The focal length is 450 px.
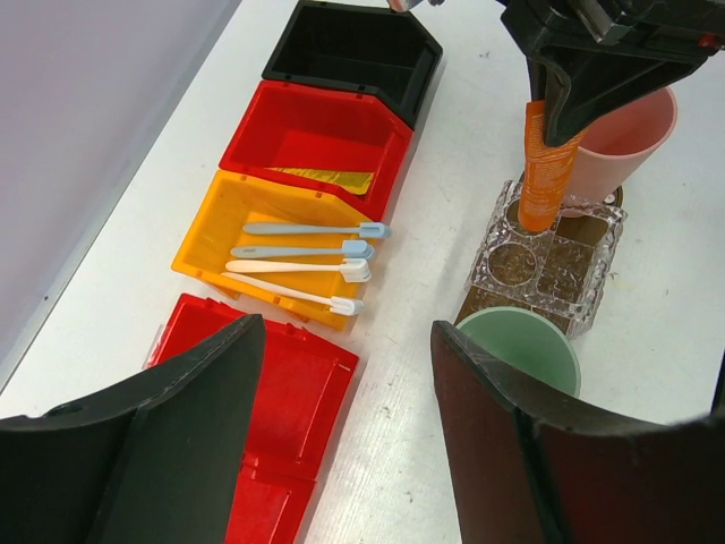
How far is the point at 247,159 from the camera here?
0.510 metres

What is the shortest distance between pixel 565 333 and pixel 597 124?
18.9cm

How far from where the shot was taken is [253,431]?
45.4cm

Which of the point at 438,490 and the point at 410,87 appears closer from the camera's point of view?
the point at 438,490

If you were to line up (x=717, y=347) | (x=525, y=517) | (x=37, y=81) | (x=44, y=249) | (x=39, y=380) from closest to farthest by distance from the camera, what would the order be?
(x=525, y=517), (x=717, y=347), (x=37, y=81), (x=39, y=380), (x=44, y=249)

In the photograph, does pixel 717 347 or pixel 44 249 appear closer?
pixel 717 347

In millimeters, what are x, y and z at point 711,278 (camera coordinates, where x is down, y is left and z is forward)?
(1, -341, 426)

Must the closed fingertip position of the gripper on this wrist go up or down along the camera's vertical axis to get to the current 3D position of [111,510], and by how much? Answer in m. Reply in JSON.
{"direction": "down", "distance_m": 0.017}

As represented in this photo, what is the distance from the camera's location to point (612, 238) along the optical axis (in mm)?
348

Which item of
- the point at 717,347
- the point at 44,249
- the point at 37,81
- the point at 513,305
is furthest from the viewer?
the point at 44,249

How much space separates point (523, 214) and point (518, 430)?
0.997 ft

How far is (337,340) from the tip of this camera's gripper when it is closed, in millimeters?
330

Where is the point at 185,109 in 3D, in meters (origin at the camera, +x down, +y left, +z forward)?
(-0.235, 0.245, 0.621)

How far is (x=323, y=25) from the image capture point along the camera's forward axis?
21.70 inches

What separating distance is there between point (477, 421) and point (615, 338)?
0.404 metres

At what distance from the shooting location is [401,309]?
472mm

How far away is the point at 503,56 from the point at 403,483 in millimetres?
508

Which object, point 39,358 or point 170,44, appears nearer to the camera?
point 39,358

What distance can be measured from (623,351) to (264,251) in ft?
1.244

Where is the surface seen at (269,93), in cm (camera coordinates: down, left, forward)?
(-21.1, 10.5, 51.0)

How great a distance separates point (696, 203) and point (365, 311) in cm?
35.8

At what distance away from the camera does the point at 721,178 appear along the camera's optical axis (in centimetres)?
45.5

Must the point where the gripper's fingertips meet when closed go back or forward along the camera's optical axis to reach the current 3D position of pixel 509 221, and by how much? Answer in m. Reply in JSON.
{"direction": "forward", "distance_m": 0.220}

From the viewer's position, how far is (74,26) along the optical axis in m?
0.503

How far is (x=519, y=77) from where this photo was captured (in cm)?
53.7

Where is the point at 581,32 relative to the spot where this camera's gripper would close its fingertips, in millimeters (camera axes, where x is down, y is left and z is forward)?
(-103, -82, 4)

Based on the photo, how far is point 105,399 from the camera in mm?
80
